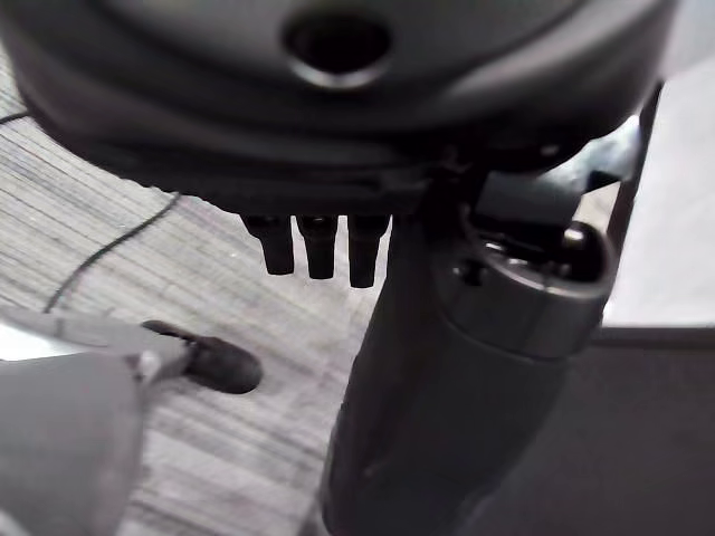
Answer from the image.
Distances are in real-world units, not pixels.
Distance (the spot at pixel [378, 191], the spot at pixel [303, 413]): 567 mm
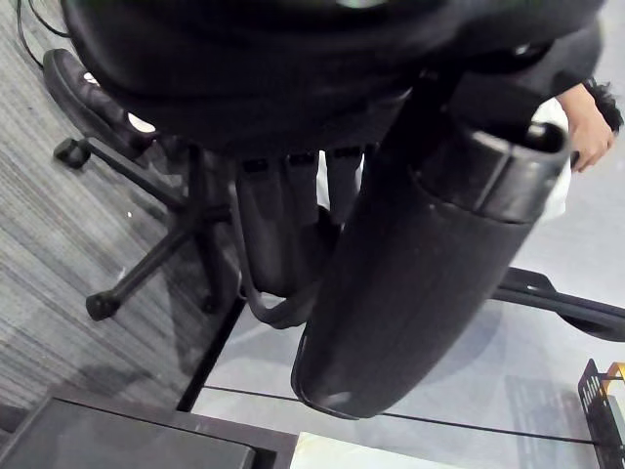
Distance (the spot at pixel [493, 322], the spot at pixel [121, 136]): 1002 mm
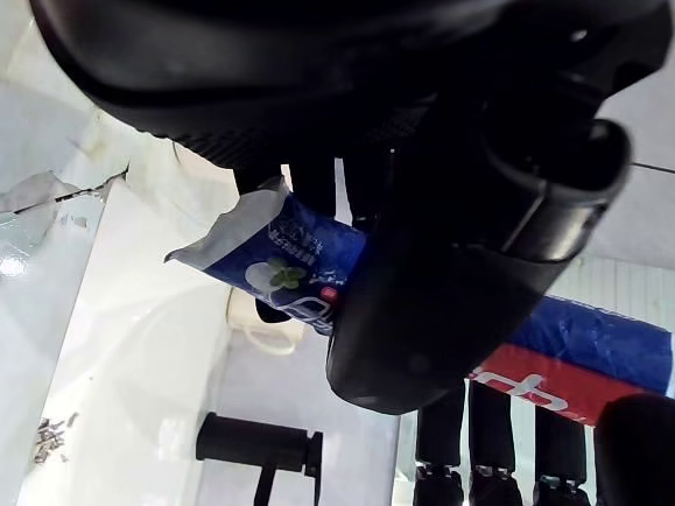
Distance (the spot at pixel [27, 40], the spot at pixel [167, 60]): 149 mm
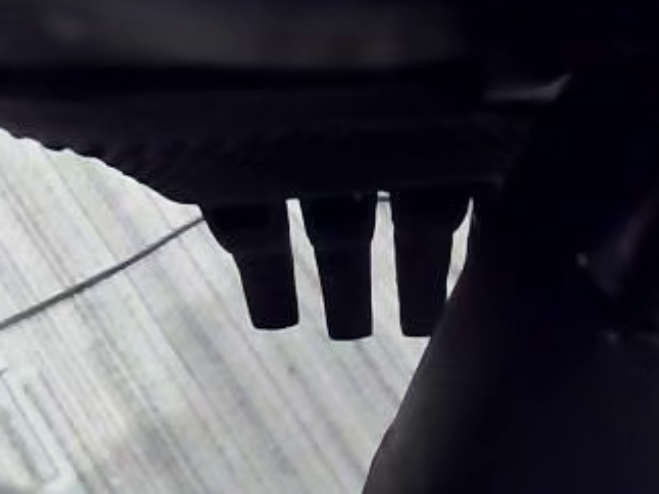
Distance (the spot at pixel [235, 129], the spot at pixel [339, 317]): 101 mm
